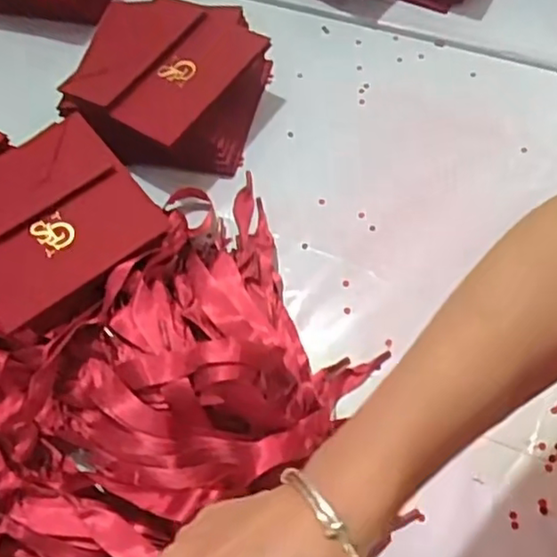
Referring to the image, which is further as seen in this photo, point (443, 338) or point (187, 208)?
point (187, 208)

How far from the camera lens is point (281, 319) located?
500 mm

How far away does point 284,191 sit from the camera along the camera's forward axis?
0.561 meters

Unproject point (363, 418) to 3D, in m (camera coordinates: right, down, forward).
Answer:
(0.037, 0.060, 0.284)

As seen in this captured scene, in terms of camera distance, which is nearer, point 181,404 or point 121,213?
point 181,404

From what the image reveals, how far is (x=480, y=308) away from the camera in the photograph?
28.1cm

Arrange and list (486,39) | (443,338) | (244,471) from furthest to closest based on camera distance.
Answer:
(486,39) > (244,471) > (443,338)

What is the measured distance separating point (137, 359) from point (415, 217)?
26.3 cm

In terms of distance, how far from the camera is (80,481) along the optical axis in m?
0.425

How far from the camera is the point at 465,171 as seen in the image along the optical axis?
0.580 meters

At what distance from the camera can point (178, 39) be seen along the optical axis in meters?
0.583

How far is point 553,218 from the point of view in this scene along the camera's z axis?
0.986 feet

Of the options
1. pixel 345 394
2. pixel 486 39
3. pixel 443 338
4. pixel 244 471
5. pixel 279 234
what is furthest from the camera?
pixel 486 39

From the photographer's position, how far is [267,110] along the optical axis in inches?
24.10

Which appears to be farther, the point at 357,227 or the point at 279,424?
the point at 357,227

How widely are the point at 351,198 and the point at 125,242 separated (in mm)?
193

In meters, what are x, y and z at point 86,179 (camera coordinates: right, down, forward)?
(-0.151, -0.078, 0.517)

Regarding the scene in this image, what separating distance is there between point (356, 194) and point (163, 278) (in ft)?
0.603

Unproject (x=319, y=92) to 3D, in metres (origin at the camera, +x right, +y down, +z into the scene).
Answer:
(0.039, -0.177, 0.623)

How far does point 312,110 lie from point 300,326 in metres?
0.222

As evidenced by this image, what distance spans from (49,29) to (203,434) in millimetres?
498

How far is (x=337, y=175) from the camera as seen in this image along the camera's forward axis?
1.888 feet

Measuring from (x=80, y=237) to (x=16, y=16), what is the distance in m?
0.338
